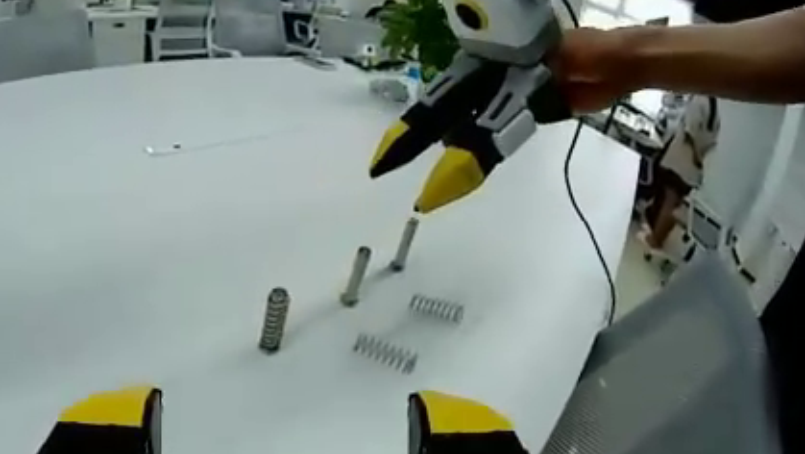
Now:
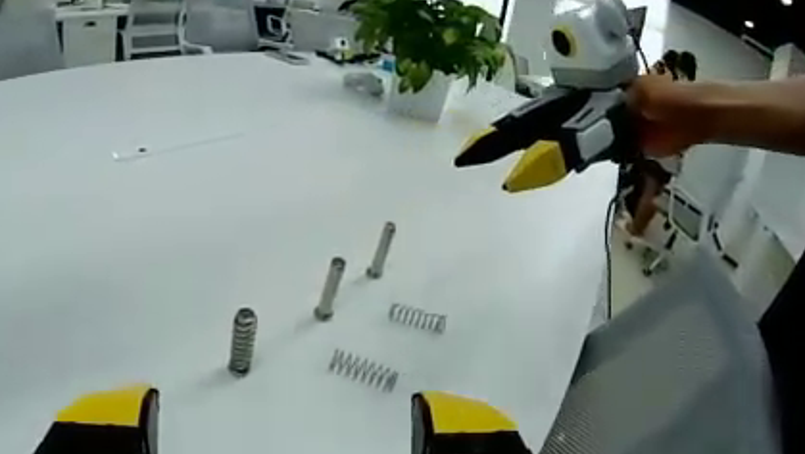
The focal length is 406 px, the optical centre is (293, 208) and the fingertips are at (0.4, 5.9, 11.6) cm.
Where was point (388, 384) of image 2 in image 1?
[408, 366]
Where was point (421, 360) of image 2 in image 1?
[438, 347]
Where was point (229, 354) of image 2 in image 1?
[260, 332]
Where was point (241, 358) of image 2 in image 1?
[271, 336]
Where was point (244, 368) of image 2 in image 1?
[275, 346]
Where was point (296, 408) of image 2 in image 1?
[321, 386]
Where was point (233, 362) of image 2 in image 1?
[263, 340]
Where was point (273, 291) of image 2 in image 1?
[301, 277]
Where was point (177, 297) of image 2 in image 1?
[209, 281]
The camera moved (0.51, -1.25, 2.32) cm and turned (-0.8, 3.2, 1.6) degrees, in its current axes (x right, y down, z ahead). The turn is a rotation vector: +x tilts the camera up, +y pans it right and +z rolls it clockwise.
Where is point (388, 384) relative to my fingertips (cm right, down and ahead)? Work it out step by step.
Match in image 1: (408, 366)
Lens distortion: too large to triangulate
Depth: about 28.1 cm
Right of the camera: about 7.2 cm
Down from the camera: about 13.3 cm
Offset = (right, down, depth) - fingertips = (7.2, 13.3, 28.1) - (0.4, 5.9, 11.6) = (6.8, 7.4, 16.5) cm
If I closed now, would that point be between the fingertips? no
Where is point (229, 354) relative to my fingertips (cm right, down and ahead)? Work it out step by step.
Match in image 1: (260, 332)
Lens distortion: too large to triangulate
Depth: about 26.8 cm
Right of the camera: about -4.4 cm
Down from the camera: about 10.2 cm
Offset = (right, down, depth) - fingertips = (-4.4, 10.2, 26.8) - (0.4, 5.9, 11.6) = (-4.8, 4.3, 15.2) cm
If I closed now, would that point be between the fingertips? no
